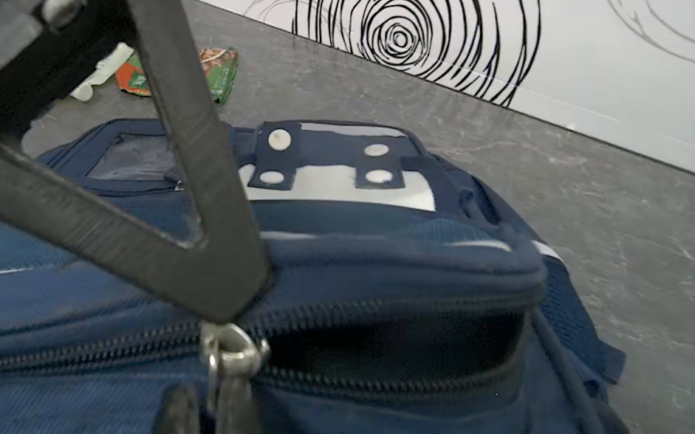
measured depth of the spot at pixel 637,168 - 0.555 m.
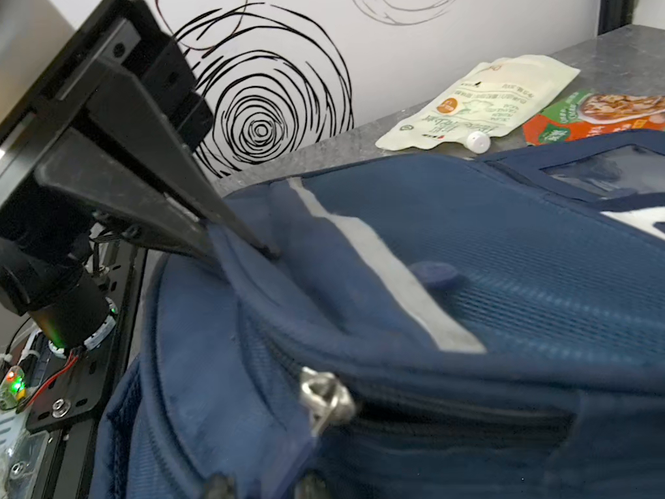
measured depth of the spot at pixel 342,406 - 0.093 m.
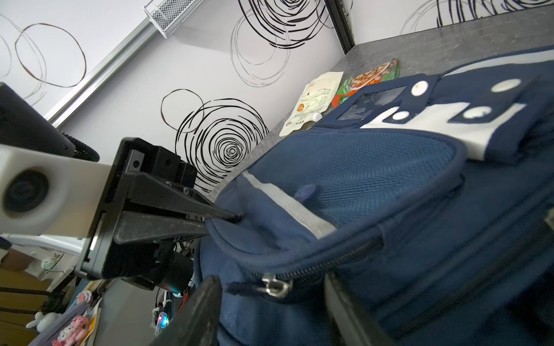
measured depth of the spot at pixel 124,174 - 0.145 m.
